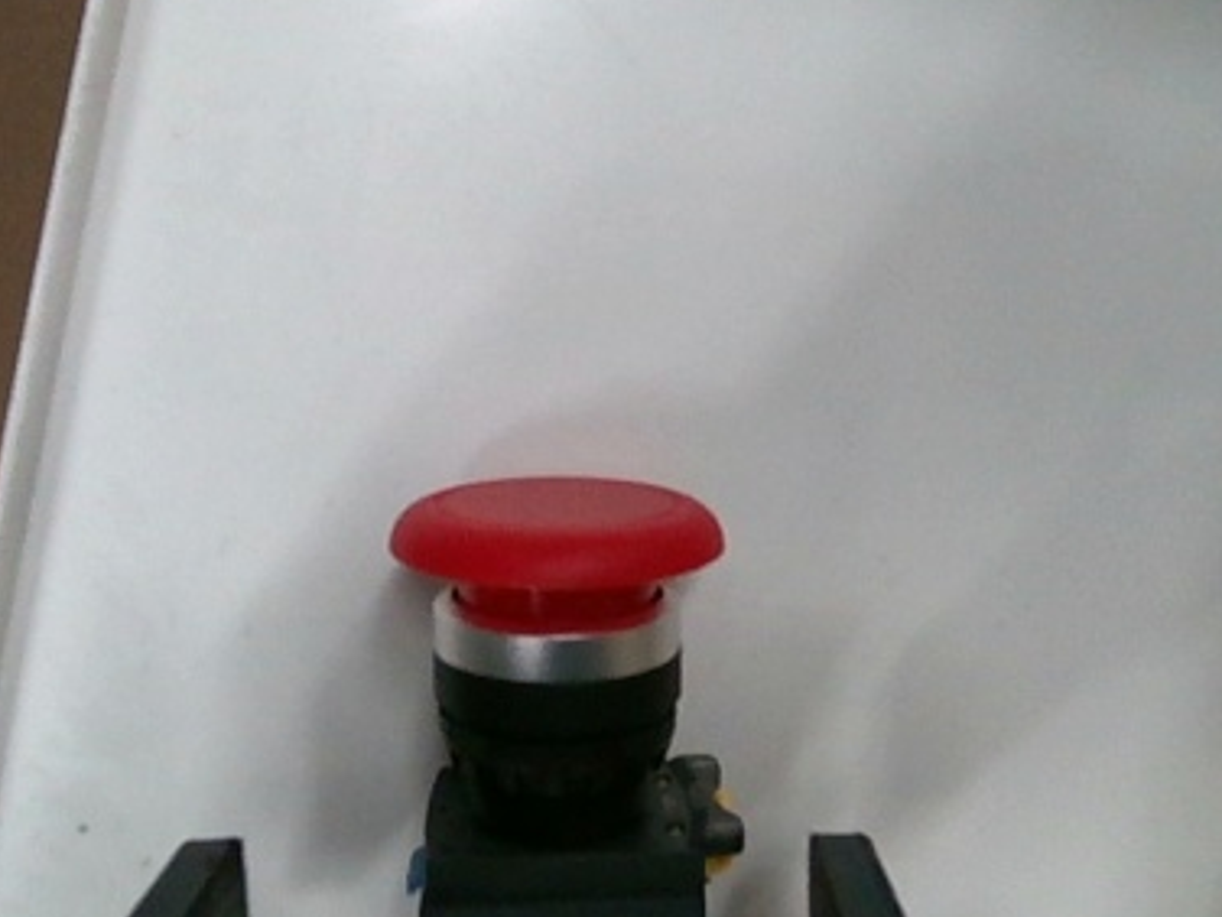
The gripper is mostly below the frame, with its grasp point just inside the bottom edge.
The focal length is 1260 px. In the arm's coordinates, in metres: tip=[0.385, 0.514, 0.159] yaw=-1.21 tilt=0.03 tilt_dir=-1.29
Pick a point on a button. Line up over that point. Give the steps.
Button: pixel (554, 785)
Spot straight below the gripper: (525, 882)
Error right in the picture ~ 0.005 m
Error up in the picture ~ 0.021 m
Picture right, in the arm's axes = (cos(yaw), sin(yaw)) = (cos(-1.21), sin(-1.21)) = (0.353, -0.936)
Picture up, in the arm's axes = (-sin(yaw), cos(yaw)) = (0.936, 0.353)
Move = error right * picture right + error up * picture up = 0.005 * (0.353, -0.936) + 0.021 * (0.936, 0.353) = (0.021, 0.003) m
New position = tip + move = (0.385, 0.514) + (0.021, 0.003) = (0.406, 0.517) m
Distance to move = sqrt(0.021**2 + 0.003**2) = 0.021 m
Lined up before moving (within 0.02 m)? 0.021 >= 0.02, so no
